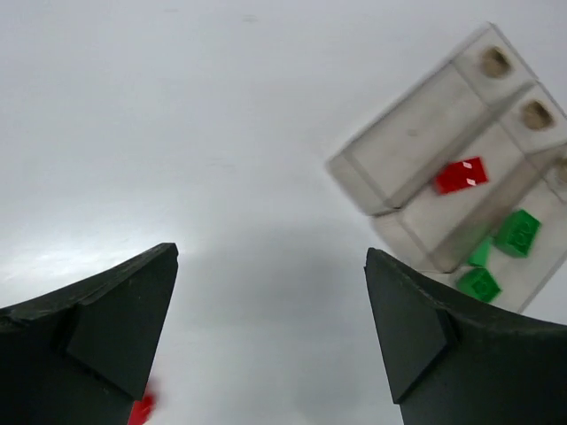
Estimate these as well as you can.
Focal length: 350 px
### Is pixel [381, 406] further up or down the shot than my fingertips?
In the shot, pixel [381, 406] appears further down.

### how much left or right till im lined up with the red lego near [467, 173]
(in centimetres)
21.3 centimetres to the right to line up with the red lego near [467, 173].

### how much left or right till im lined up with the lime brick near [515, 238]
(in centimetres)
26.7 centimetres to the right to line up with the lime brick near [515, 238].

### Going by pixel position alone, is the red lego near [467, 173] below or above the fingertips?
In the photo, the red lego near [467, 173] is above the fingertips.

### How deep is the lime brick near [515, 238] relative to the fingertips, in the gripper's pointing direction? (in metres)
About 0.148 metres.

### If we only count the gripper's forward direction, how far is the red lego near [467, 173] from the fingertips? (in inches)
8.1 inches more.

